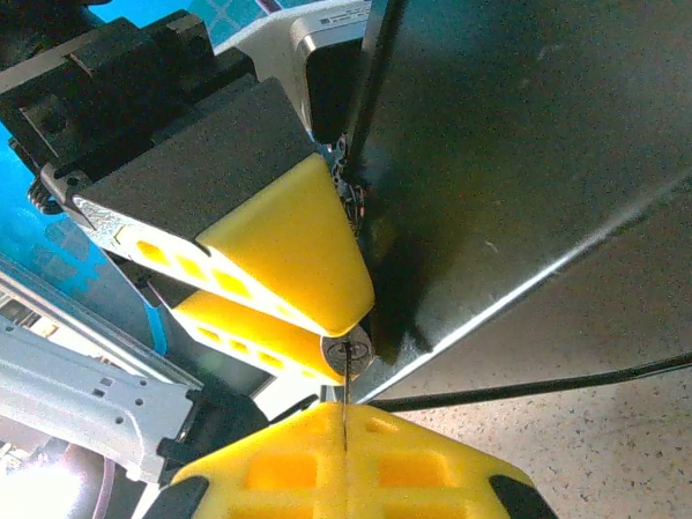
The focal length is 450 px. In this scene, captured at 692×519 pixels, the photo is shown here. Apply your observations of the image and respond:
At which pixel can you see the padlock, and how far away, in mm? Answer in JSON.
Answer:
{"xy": [349, 349], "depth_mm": 119}

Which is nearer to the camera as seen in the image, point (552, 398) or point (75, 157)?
point (75, 157)

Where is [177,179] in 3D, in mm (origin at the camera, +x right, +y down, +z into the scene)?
(-39, -18, 103)

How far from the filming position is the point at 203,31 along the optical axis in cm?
12.6

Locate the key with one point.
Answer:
(347,388)

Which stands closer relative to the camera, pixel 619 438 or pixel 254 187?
pixel 254 187

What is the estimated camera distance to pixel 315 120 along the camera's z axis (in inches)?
6.84

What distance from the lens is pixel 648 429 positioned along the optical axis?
23.7 cm

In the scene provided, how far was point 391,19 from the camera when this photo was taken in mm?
95

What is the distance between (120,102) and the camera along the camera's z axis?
0.120 meters

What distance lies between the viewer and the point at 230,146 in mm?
108

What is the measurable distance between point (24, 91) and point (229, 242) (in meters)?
0.067

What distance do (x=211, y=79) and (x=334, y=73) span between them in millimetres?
49

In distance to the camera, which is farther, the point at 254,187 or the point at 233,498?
the point at 254,187

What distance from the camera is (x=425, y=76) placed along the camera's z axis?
0.288 ft

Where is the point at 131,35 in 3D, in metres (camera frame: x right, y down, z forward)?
(-0.057, -0.059, 0.118)

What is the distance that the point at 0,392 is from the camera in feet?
1.024

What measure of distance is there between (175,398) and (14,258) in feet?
1.544
